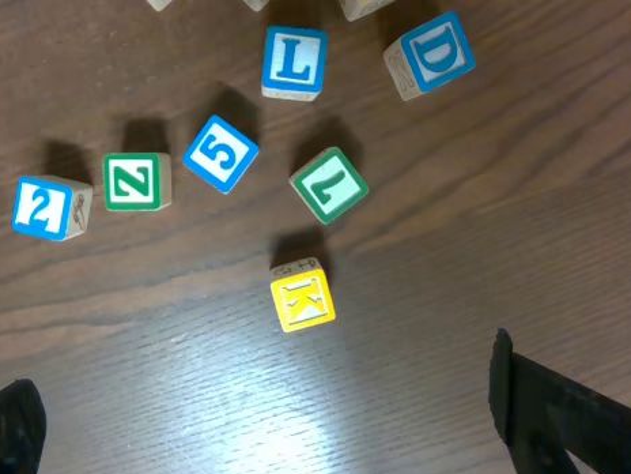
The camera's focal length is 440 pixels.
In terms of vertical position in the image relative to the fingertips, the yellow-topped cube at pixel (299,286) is further up.
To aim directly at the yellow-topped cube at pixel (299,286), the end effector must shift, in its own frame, down.
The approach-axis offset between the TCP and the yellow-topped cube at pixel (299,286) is 13.7 centimetres.
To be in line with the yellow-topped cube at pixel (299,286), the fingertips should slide 2.4 centimetres right.
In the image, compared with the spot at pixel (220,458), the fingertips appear higher.
